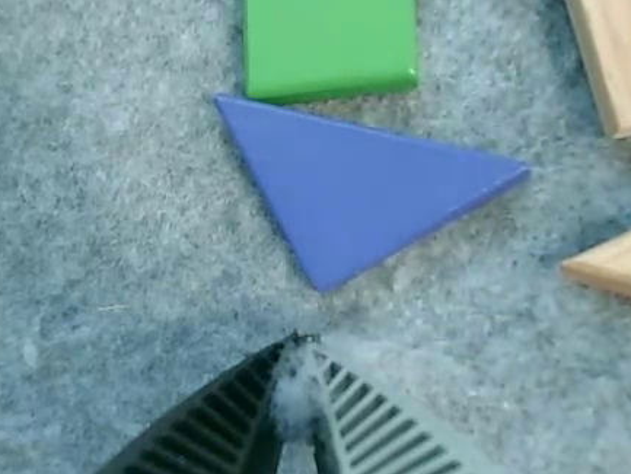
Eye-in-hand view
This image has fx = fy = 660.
Camera distance of the blue triangle at (354,190), in centimetres? Answer: 12.7
I want to know how far the spot at (124,228) is from the camera. Report lengths in centimetres. Answer: 14.5
Tell me the distance between the camera and the green square at (331,5). Report lengths in centimetres. Answer: 13.2
Give me the range from the camera to the spot at (146,137). Report lengths in centimetres. Answer: 14.6
How far is the spot at (233,113) from me, looking through this camera, in centimetres? Answer: 13.4
